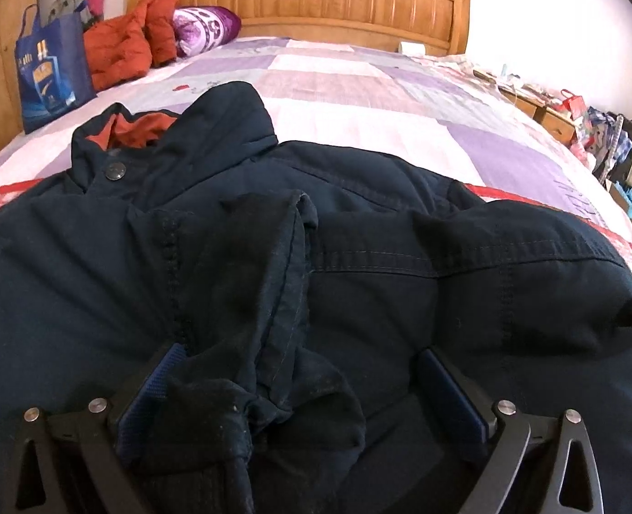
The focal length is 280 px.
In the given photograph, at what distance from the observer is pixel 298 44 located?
1041 mm

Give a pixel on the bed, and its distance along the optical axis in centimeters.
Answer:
(359,82), 51.3 centimeters

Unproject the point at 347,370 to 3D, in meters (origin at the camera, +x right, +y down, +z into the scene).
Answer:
(0.013, 0.045, 0.105)

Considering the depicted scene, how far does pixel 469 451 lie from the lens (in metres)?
0.061

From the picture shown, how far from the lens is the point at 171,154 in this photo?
0.569ft

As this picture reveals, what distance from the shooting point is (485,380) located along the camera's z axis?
4.11 inches

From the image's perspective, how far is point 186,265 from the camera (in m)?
0.124

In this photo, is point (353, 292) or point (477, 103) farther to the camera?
point (477, 103)

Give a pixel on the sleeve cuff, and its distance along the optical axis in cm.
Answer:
(241, 410), 6.9 cm

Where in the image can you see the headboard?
(313, 1)

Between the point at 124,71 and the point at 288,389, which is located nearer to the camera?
the point at 288,389

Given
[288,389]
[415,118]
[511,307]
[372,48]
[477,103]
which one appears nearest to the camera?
[288,389]

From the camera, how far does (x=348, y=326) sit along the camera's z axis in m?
0.115

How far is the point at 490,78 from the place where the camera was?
1046mm

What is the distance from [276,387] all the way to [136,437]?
5.0cm

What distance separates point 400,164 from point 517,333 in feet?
0.476

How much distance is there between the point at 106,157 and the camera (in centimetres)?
18.3

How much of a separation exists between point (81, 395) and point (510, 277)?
216 millimetres

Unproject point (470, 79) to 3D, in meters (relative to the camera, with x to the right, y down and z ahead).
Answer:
(0.720, -0.824, 0.955)

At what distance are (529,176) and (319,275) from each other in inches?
14.75
